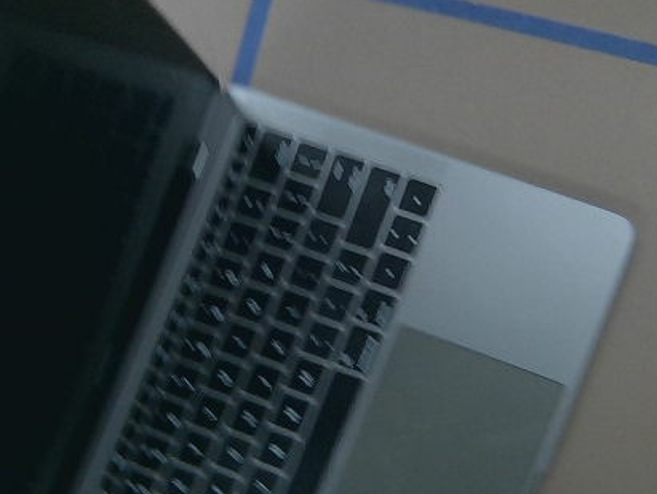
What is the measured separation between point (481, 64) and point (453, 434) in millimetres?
185

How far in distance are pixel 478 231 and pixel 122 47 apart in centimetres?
18.2

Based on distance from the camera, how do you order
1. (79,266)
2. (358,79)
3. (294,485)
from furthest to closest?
1. (358,79)
2. (294,485)
3. (79,266)

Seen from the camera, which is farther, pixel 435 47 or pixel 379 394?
pixel 435 47

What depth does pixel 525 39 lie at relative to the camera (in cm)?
38.1

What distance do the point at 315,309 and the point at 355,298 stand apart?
0.066ft

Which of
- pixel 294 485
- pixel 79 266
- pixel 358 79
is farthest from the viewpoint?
pixel 358 79

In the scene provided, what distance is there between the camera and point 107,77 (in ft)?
0.966

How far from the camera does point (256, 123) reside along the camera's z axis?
0.373 m

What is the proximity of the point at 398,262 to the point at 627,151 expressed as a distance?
12.8 centimetres

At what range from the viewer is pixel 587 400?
0.357m

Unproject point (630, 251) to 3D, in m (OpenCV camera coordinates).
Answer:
(0.147, 0.002, 0.362)

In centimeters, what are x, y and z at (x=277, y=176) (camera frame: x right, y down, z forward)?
(-2.5, -3.5, 36.9)

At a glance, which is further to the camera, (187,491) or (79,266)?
(187,491)

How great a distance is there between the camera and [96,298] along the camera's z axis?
327 mm

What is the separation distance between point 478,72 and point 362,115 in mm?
63

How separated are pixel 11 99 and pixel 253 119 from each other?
14.0 centimetres

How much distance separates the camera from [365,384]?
1.162 ft

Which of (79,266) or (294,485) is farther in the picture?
(294,485)

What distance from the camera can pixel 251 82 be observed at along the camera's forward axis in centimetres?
38.0

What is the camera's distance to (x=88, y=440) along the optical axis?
0.352 m

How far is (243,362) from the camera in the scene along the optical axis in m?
0.358

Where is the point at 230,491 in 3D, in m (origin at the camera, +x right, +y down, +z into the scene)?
(-0.047, 0.118, 0.351)
